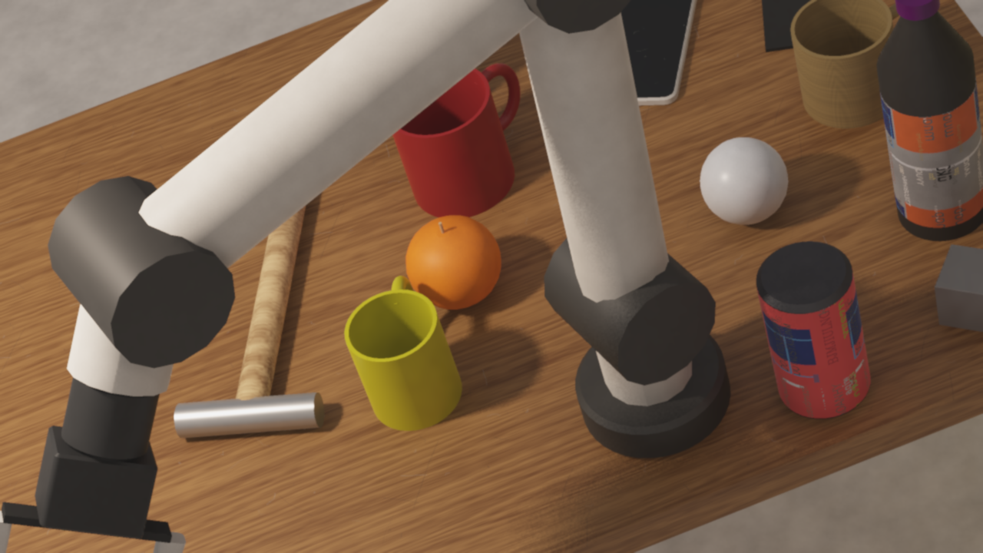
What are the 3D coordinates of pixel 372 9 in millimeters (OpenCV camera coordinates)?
(-105, -237, 2106)

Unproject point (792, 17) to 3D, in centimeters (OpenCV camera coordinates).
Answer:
(25.0, -21.5, 197.1)

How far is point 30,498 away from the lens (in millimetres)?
1801

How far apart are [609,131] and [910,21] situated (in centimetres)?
27.4

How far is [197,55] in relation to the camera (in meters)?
3.128

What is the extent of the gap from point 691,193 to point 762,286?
26.0 centimetres

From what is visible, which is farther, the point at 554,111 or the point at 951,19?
the point at 951,19

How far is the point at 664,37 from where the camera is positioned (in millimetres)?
1982

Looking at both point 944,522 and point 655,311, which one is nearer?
point 655,311

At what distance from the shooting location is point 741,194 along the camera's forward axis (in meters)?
1.782

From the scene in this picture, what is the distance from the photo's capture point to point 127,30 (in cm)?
319.8

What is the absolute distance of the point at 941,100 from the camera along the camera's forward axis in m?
1.668

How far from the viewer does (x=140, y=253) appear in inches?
55.49

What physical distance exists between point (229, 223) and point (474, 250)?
396 millimetres

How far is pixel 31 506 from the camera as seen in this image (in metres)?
1.499

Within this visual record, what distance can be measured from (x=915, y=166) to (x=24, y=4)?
1.860 metres
